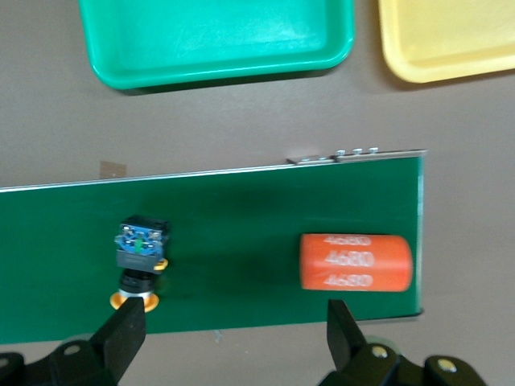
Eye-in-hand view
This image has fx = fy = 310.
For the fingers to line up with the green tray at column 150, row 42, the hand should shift 3.9 inches left.
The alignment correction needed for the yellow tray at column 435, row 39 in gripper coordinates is 7.4 inches right and 7.7 inches up.
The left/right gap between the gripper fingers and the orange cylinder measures 3.0 inches right.
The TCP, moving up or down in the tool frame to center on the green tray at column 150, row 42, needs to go 7.7 inches up.
